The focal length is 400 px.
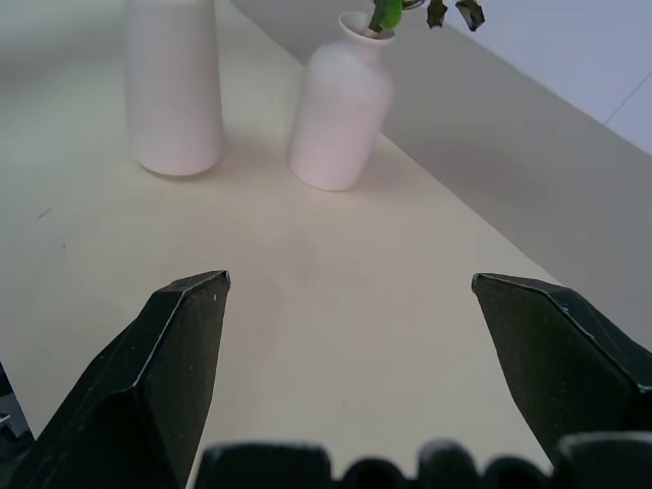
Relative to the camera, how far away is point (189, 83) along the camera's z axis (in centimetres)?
28.4

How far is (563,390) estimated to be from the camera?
7.0cm

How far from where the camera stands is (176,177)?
1.156 ft

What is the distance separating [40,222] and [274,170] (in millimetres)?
199

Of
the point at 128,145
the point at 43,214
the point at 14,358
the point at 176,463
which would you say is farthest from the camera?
the point at 128,145

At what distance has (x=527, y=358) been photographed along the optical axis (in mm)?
81

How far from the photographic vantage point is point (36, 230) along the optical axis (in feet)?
0.94

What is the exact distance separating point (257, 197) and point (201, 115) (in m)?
0.09

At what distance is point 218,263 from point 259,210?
0.228 feet

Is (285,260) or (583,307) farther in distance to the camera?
(285,260)

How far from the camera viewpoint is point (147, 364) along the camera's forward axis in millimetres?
61

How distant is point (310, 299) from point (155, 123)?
177mm

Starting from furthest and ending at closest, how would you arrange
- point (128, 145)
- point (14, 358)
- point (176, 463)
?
point (128, 145) > point (14, 358) > point (176, 463)

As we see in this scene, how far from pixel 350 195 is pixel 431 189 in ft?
0.34

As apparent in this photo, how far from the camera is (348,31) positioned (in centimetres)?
28.7

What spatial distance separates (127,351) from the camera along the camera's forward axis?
63 millimetres

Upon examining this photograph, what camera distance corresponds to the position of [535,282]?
8.4cm

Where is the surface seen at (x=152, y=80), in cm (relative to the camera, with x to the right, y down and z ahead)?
(-11.7, -11.4, 27.8)

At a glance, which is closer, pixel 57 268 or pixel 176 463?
pixel 176 463

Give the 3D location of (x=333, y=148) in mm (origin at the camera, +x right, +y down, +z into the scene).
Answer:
(11, -82, 342)

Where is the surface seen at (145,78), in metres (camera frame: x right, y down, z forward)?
(-0.123, -0.116, 0.278)

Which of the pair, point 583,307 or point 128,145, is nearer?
point 583,307

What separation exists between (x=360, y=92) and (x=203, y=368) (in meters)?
0.27
